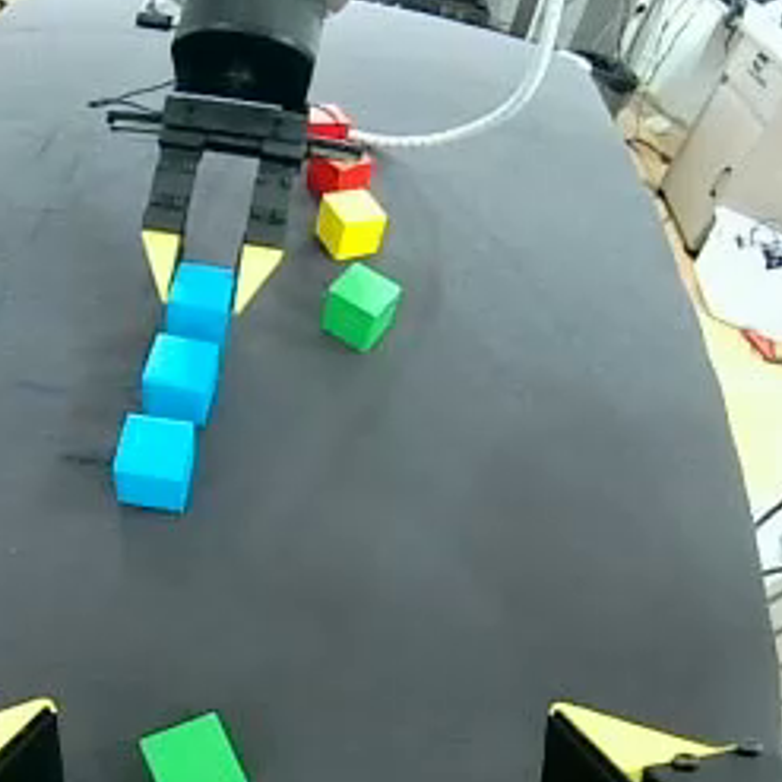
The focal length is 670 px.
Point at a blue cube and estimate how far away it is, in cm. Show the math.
Location: (153, 457)
Endpoints: (147, 508), (160, 420)
Size in the image = √((160 - 147)² + (508 - 420)²) = 89 px
Physical size ≈ 3.9 cm
Depth = focal length × physical size / size in the image = 670 × 3.9 / 89 = 29.4 cm
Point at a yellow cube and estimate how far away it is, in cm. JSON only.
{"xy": [349, 216], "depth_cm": 37.7}
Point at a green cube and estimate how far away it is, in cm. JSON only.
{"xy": [194, 764], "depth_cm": 21.9}
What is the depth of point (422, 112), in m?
0.518
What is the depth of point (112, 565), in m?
0.282
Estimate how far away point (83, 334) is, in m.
0.343
